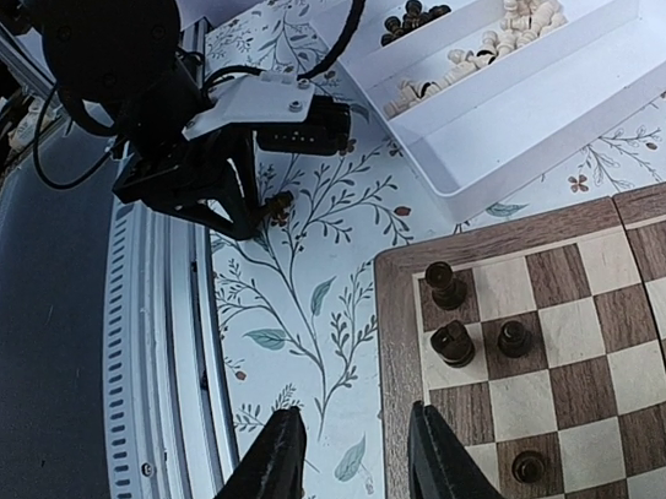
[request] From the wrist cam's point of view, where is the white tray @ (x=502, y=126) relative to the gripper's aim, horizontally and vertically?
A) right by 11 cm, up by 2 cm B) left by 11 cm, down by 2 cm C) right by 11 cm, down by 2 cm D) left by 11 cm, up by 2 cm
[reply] A
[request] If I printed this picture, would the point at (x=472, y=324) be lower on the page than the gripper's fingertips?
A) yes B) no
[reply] B
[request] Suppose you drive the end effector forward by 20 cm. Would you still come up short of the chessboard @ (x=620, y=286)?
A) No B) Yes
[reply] A
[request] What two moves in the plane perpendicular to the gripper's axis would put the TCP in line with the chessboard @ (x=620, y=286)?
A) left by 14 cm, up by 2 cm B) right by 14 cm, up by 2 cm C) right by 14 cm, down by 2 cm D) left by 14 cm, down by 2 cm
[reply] C
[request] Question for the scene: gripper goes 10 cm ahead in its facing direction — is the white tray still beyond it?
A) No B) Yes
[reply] B
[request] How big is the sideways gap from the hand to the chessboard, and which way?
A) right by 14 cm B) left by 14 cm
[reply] A
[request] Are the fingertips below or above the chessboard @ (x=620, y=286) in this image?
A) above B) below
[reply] B
